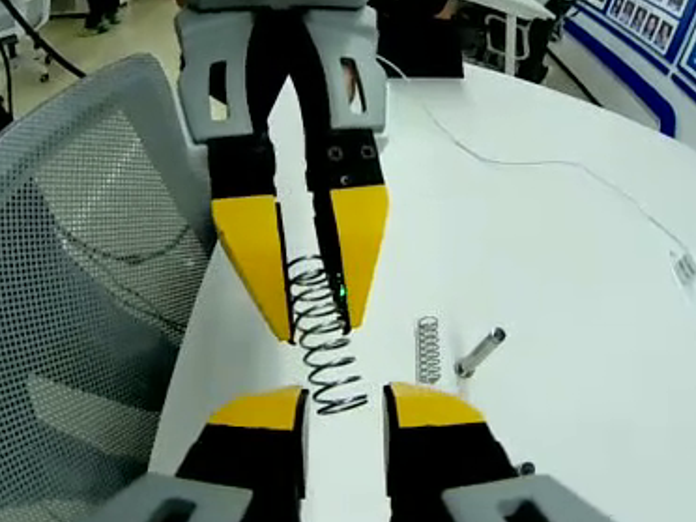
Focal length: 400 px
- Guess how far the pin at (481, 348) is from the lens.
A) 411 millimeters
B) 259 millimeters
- B
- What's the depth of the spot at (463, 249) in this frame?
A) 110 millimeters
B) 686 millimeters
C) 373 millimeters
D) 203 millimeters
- C
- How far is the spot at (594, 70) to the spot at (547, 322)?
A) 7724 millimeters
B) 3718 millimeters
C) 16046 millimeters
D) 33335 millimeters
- B
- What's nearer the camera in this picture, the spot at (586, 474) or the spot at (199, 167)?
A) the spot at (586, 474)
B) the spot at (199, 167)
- A
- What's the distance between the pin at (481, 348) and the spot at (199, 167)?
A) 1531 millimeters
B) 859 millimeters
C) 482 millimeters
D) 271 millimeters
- D
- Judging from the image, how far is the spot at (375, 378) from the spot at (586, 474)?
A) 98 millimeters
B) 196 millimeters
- B
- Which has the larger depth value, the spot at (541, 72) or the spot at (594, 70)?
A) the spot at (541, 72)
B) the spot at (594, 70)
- B
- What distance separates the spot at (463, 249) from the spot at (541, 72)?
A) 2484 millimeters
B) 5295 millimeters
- A
